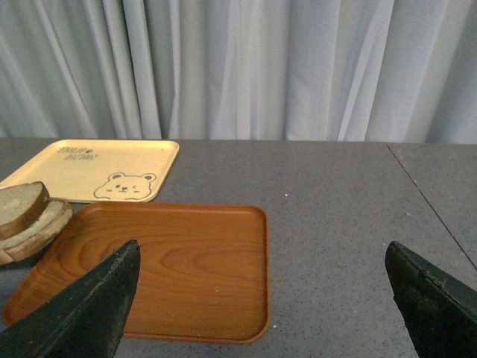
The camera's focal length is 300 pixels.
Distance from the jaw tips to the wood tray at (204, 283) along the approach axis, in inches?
Roughly 7.3 in.
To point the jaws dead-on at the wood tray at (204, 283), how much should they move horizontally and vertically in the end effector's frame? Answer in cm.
The gripper should go 5.2 cm to the left and 22.9 cm down.
